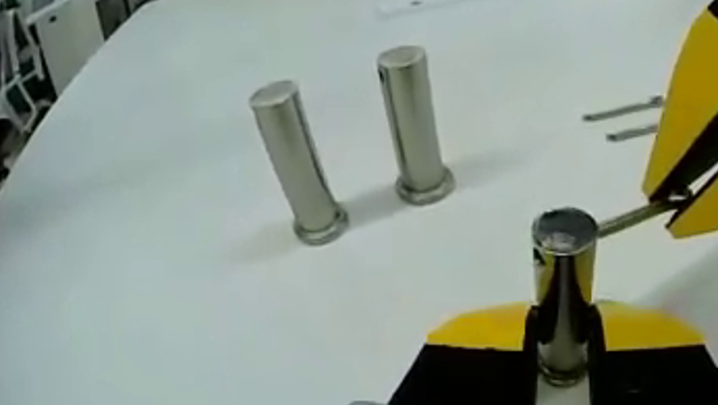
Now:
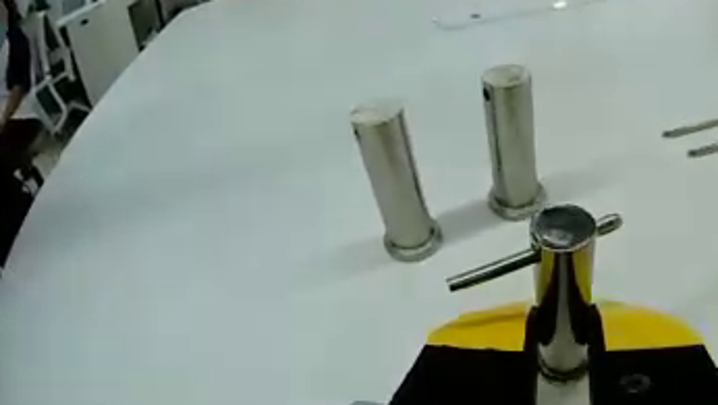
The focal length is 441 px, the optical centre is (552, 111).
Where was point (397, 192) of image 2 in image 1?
[298, 174]
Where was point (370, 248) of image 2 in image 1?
[282, 232]
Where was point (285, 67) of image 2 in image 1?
[230, 58]
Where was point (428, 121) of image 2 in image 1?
[353, 107]
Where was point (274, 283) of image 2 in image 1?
[197, 265]
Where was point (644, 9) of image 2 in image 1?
out of view
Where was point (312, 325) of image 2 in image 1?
[225, 305]
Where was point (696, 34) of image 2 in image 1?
[636, 18]
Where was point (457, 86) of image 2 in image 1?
hidden
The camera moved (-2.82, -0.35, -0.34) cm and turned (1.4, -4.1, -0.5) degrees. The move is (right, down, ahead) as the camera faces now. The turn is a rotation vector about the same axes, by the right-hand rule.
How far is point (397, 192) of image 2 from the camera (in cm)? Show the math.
Same point in image 1: (298, 174)
Lens distortion: too large to triangulate
Estimated depth ≈ 15.6 cm
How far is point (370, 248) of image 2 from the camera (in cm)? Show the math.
Same point in image 1: (282, 232)
Lens distortion: too large to triangulate
Estimated depth ≈ 17.3 cm
